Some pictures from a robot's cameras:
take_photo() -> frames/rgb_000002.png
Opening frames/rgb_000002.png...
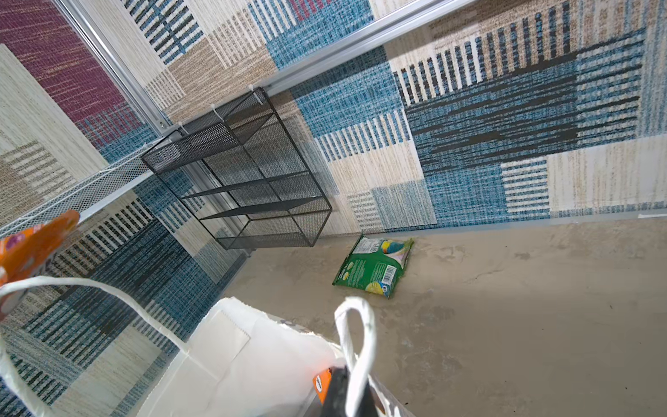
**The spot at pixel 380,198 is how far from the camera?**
Roughly 67.6 cm from the viewpoint.

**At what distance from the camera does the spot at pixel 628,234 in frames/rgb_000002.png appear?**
41.4 cm or so.

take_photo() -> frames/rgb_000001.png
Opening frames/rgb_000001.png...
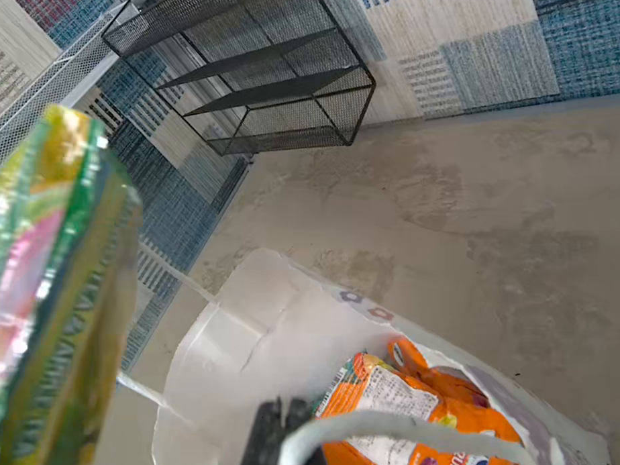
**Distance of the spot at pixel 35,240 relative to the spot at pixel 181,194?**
It comes to 85.5 cm.

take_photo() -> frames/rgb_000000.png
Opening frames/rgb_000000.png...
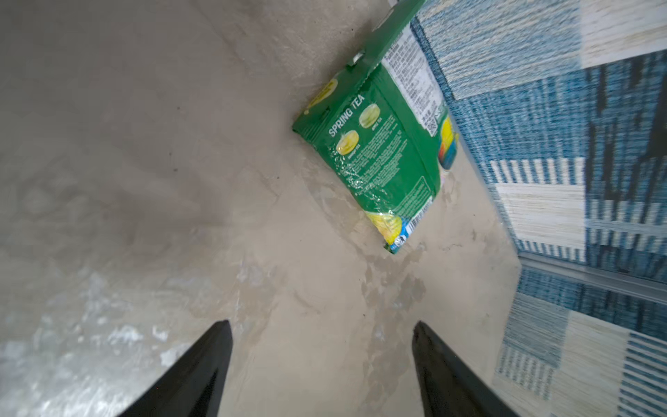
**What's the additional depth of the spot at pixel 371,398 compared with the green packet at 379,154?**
Around 7.6 cm deeper.

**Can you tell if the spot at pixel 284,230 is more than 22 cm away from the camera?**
nope

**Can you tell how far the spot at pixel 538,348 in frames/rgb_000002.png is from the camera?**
That's 35.3 cm.

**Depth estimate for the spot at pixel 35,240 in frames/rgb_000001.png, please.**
Close to 10.6 cm.

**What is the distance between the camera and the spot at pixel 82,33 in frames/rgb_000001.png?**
Looks like 76.3 cm.

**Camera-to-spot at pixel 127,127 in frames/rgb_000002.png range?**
77.0 cm or so.

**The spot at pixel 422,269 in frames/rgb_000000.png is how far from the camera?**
It's 28.3 cm away.

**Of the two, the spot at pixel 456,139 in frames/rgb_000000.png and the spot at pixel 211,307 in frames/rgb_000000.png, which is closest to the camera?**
It looks like the spot at pixel 211,307 in frames/rgb_000000.png is nearer.

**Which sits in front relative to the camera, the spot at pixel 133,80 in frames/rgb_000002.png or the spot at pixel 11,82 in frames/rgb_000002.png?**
The spot at pixel 11,82 in frames/rgb_000002.png is nearer.

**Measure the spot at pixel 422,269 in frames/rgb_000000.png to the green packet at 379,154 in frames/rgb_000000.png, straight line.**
Just about 17.9 cm.

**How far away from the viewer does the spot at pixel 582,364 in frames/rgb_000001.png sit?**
Close to 42.4 cm.

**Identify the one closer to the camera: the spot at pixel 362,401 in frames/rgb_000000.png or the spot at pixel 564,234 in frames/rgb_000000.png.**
The spot at pixel 362,401 in frames/rgb_000000.png is closer.

